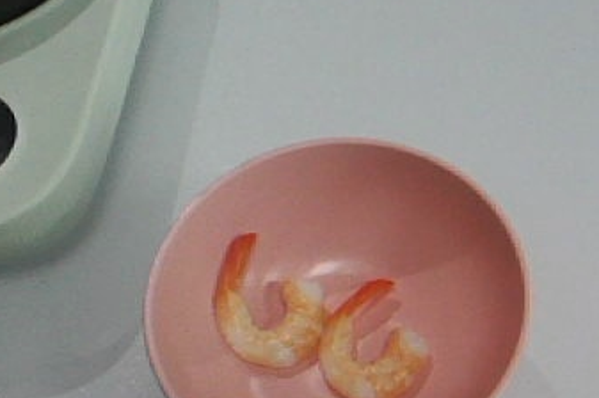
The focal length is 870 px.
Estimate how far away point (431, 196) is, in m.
0.34
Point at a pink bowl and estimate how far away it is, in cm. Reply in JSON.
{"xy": [343, 212], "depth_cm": 35.2}
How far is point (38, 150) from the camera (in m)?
0.34
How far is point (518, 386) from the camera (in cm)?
35.2
